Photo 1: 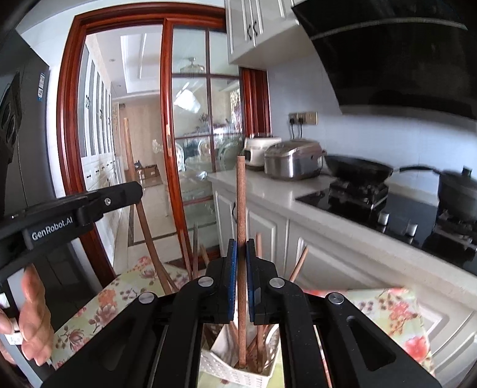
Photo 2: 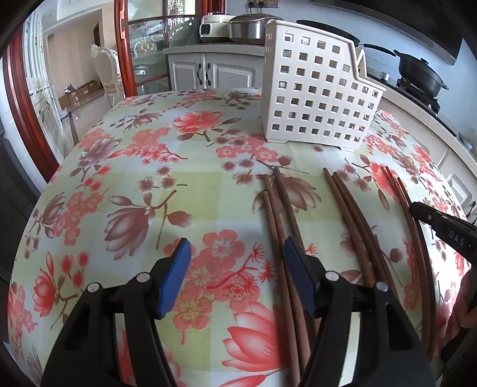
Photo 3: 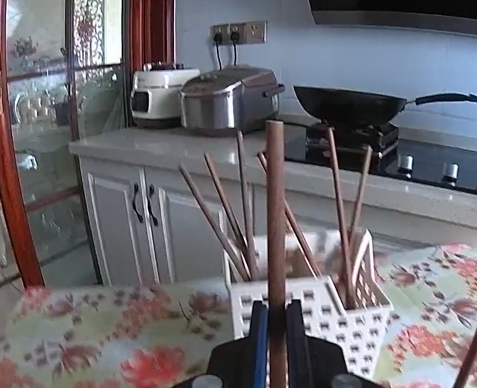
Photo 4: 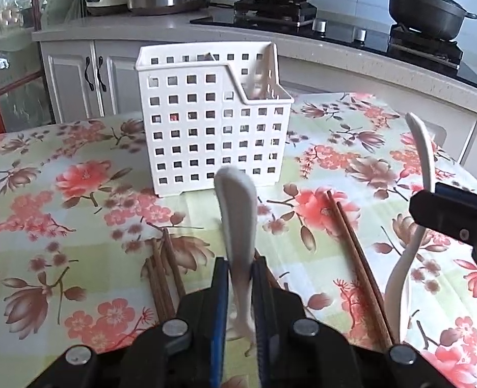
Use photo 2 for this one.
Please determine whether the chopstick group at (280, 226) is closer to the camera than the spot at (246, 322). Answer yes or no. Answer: No.
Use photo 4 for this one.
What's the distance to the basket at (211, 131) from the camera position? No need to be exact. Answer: ~0.3 m.
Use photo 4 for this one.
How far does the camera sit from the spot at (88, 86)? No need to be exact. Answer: ~1.0 m.
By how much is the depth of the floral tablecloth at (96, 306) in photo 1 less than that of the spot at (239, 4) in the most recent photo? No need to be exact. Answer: 0.5 m.
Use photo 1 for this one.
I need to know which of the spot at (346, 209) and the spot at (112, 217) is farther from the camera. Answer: The spot at (112, 217).
